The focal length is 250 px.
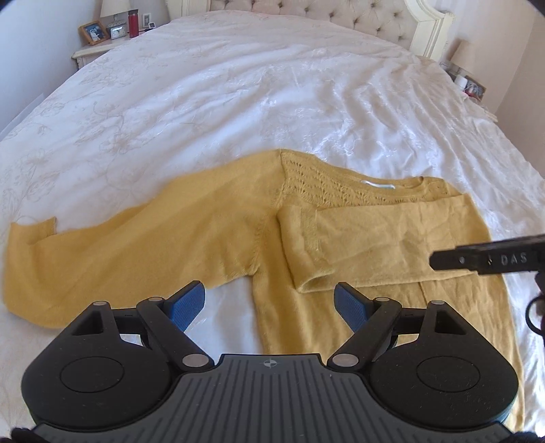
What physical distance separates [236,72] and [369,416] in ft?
2.006

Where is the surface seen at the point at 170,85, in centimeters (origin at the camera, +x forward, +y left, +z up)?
(42.4, 20.1, 28.6)

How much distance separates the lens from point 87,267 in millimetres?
199

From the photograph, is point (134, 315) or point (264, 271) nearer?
point (134, 315)

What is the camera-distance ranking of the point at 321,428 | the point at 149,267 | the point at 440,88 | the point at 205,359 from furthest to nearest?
the point at 440,88 → the point at 149,267 → the point at 205,359 → the point at 321,428

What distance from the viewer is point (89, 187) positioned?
10.24 inches

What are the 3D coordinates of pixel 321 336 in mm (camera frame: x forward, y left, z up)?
(212, -47, -99)

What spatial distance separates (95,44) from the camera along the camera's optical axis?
906 mm

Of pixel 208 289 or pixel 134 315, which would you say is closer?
pixel 134 315

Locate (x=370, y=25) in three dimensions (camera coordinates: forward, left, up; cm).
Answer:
(105.3, -59.9, 120.4)

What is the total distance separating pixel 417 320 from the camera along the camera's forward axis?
0.268ft

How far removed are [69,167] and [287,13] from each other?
1.404 meters

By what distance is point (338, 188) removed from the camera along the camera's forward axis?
0.317 meters

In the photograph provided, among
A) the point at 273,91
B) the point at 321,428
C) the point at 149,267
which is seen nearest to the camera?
the point at 321,428

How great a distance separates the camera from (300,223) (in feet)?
0.906

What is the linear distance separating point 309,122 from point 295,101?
0.080 m

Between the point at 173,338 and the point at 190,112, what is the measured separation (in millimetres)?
394

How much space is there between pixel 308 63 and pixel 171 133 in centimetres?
49.3

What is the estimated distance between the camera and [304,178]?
31.6 centimetres

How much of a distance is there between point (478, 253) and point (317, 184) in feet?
0.702

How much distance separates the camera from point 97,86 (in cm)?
40.0

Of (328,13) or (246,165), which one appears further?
(328,13)

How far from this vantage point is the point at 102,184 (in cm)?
26.7
